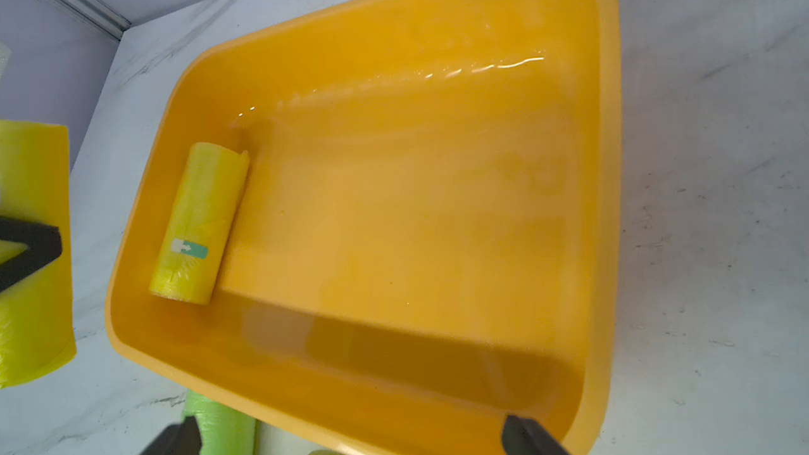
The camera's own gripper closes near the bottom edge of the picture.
The fingertips would come level with the held roll near (x=14, y=304) after a forward move of 11.5 cm.
To grasp the held roll near (x=14, y=304), the jaws have to slide left.
